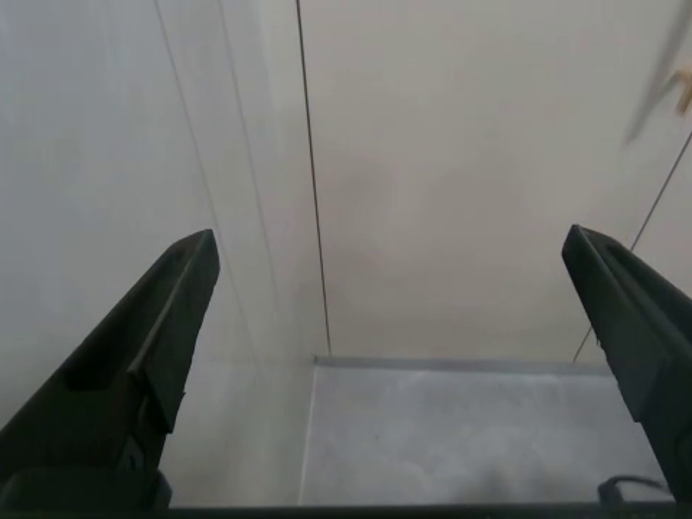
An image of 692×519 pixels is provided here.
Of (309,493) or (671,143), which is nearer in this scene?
(671,143)

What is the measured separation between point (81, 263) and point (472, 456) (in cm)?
71.3

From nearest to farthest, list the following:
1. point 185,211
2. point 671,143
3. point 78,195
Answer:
1. point 78,195
2. point 185,211
3. point 671,143

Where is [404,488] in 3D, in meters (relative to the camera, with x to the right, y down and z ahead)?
(0.091, 0.353, 0.717)

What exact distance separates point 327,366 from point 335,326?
0.402 feet

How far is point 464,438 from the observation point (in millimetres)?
769

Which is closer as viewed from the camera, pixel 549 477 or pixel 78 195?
pixel 78 195

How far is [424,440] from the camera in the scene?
0.769 metres

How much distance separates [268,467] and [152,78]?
429mm

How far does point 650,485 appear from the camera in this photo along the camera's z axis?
0.704 meters

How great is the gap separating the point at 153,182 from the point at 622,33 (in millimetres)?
379

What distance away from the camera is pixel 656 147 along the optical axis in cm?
44.7

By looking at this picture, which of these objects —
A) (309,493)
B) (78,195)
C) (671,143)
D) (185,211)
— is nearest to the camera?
(78,195)

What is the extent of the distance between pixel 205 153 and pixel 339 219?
0.305 meters

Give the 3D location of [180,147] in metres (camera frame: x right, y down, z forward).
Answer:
(-0.095, -0.064, 0.274)

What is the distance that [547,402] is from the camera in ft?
2.667

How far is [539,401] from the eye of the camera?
815 millimetres

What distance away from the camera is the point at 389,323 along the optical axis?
29.27 inches

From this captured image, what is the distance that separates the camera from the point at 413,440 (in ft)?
2.522

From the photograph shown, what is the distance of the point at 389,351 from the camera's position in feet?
2.643

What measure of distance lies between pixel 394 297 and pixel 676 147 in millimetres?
389

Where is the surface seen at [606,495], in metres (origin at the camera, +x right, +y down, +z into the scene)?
(0.400, 0.363, 0.700)
